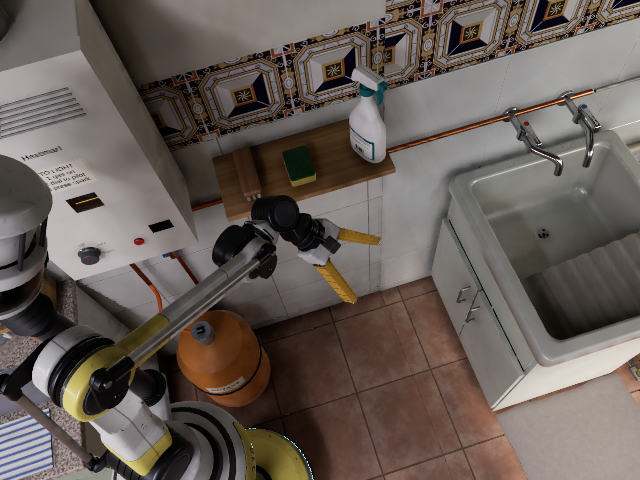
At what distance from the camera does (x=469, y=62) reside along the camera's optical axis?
4.531 feet

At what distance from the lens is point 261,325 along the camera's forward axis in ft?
8.068

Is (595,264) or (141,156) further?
(595,264)

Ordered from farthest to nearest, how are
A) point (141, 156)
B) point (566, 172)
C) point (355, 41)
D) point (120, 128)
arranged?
point (566, 172) > point (355, 41) > point (141, 156) > point (120, 128)

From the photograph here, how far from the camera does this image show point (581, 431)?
213.5 cm

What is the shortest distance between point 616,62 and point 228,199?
119.4 centimetres

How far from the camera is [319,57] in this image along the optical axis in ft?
4.019

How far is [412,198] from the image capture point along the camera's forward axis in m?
1.873

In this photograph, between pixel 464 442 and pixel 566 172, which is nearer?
pixel 566 172

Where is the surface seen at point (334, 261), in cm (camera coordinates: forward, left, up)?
(212.2, -5.8, -8.6)

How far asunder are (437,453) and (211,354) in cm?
100.7

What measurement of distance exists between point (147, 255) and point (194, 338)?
1.933ft

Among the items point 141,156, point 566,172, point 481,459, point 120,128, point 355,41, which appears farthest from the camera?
point 481,459

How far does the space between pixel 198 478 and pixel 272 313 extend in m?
1.313

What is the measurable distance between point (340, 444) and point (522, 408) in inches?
30.24

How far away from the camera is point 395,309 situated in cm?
245.9

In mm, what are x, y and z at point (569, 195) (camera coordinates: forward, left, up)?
(1950, -917, 164)

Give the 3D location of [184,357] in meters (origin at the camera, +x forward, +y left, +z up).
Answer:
(1.922, 0.491, -0.426)

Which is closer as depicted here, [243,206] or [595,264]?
[243,206]

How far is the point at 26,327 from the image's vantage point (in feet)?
2.618

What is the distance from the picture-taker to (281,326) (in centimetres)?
247.0

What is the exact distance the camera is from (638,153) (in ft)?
6.817

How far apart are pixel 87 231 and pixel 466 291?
1355 millimetres
